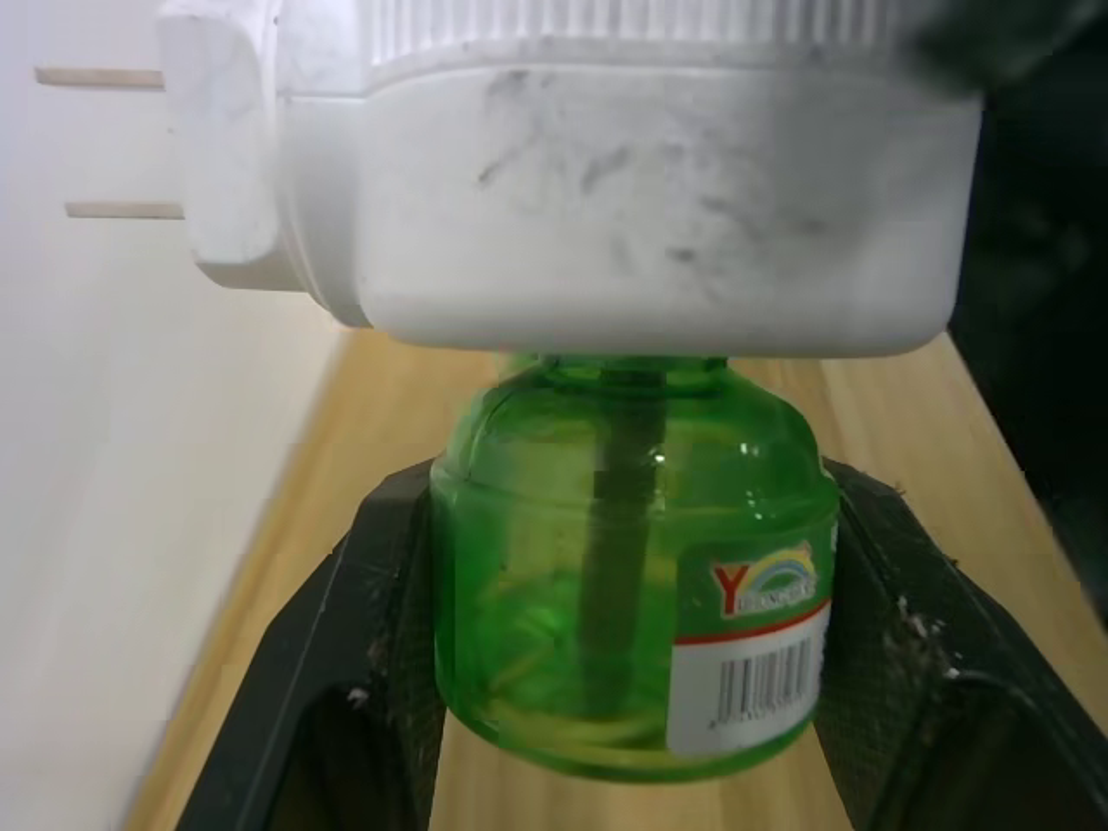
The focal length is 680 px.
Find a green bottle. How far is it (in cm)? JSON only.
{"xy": [636, 509], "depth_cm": 6.4}
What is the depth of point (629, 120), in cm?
5.1
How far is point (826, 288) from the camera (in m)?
0.055
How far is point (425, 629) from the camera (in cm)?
7.3
